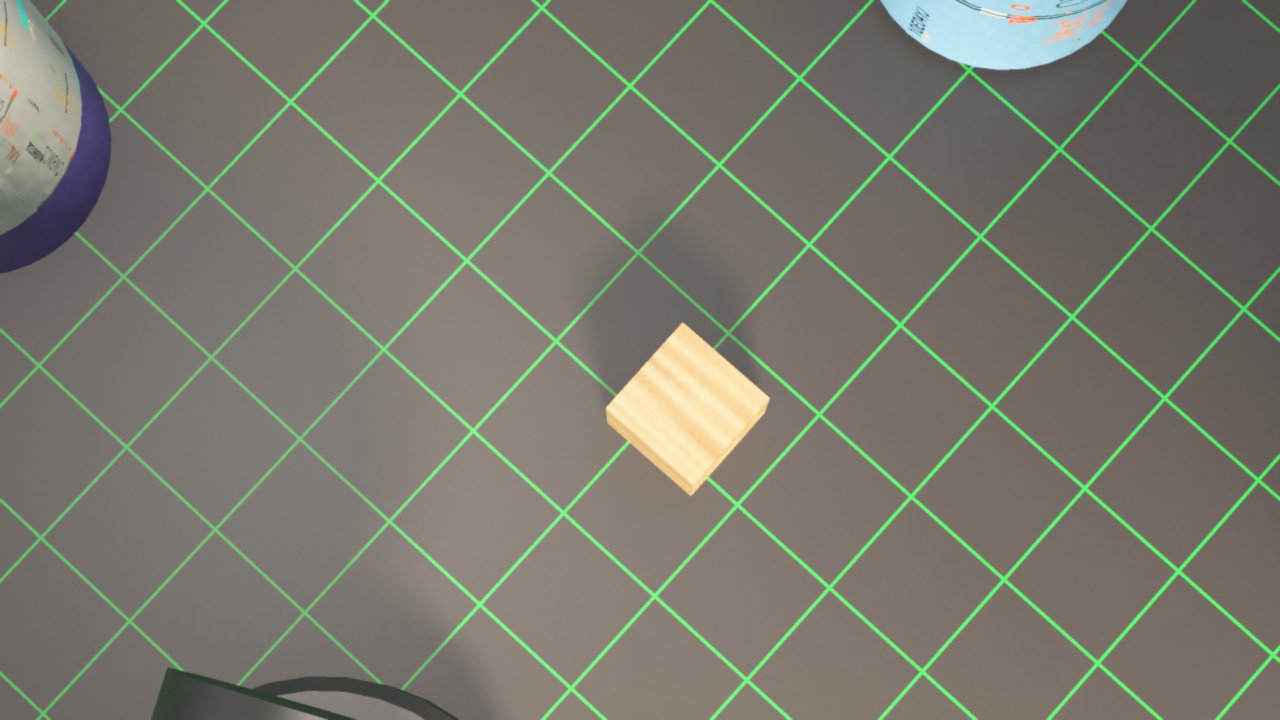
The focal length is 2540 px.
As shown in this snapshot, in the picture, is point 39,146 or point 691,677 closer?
point 39,146

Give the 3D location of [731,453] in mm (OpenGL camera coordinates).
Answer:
(26, -27, -726)

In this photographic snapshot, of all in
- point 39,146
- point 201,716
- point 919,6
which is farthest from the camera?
point 919,6

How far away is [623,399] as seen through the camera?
696 mm

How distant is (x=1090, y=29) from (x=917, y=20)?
49 millimetres

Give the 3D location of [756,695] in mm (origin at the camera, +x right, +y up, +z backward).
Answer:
(33, -94, -716)

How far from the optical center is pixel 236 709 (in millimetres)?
579

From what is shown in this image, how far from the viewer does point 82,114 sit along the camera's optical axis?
702mm

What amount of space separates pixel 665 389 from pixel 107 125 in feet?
0.599

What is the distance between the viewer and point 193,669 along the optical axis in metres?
0.717

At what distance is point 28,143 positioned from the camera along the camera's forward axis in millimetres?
658

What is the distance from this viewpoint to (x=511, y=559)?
0.721m

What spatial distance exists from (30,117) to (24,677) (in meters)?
0.166

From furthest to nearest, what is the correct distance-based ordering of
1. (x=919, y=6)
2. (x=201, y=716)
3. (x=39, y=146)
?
1. (x=919, y=6)
2. (x=39, y=146)
3. (x=201, y=716)

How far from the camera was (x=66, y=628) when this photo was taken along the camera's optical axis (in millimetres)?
719

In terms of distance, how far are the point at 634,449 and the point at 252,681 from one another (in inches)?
4.96

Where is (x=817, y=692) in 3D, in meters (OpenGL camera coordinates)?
(0.050, -0.094, -0.716)

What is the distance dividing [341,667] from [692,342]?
0.445ft

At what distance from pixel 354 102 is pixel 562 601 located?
0.517 feet

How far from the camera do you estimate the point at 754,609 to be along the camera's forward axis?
71.9 centimetres

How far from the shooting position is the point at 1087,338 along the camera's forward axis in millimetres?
731

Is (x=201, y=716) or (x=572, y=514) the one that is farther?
(x=572, y=514)
